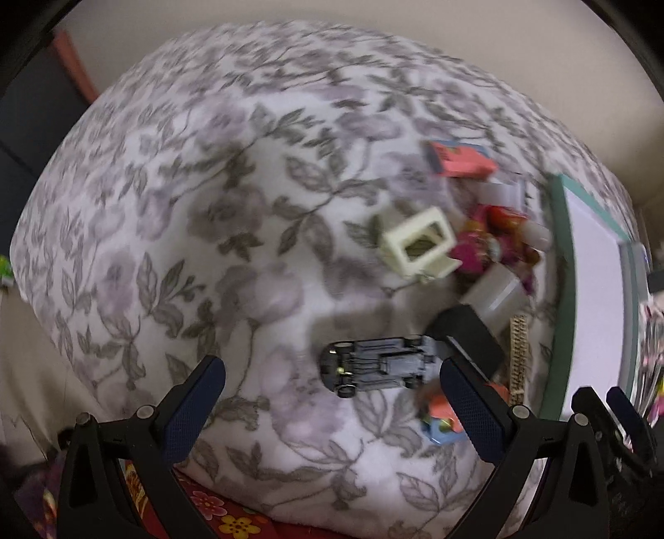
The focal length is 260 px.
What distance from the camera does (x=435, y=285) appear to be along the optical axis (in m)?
0.21

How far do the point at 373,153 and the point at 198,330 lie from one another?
24.9 centimetres

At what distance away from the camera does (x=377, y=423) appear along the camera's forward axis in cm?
18.7

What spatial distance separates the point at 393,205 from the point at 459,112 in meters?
0.21

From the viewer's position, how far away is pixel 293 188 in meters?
0.23

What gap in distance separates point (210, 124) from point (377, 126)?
215 mm

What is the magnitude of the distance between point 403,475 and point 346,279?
0.19 metres

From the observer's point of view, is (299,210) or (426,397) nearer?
(426,397)

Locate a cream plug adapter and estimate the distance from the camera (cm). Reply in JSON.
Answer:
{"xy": [419, 245], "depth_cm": 21.4}

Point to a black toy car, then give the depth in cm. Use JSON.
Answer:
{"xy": [380, 365], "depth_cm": 18.3}

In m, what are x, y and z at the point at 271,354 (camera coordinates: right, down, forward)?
(-0.048, 0.057, 0.200)

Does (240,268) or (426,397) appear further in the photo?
(240,268)

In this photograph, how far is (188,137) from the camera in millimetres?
256

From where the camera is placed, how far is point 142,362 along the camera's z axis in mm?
193

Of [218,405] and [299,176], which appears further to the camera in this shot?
[299,176]

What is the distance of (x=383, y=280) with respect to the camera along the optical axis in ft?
0.70

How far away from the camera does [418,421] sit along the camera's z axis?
7.36 inches

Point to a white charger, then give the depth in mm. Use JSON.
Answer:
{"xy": [496, 294], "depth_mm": 184}

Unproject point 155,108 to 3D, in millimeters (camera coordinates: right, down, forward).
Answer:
(-303, -306, 282)

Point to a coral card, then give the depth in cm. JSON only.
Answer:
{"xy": [461, 159], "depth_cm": 23.2}

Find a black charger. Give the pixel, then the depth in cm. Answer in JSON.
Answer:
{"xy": [469, 339], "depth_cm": 17.2}

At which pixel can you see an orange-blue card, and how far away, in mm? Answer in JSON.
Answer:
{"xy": [442, 417], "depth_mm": 176}

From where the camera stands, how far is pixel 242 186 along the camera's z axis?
235 mm
